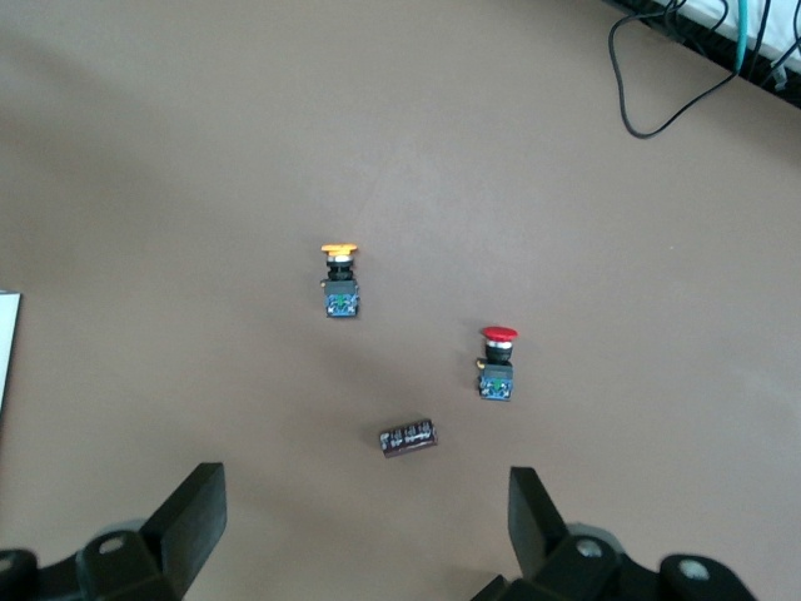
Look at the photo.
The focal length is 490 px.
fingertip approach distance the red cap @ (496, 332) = 14.9 inches.
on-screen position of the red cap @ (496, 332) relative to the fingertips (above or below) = Above.
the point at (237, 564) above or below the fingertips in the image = Below.
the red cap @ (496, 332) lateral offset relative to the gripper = Right by 4.7 inches.
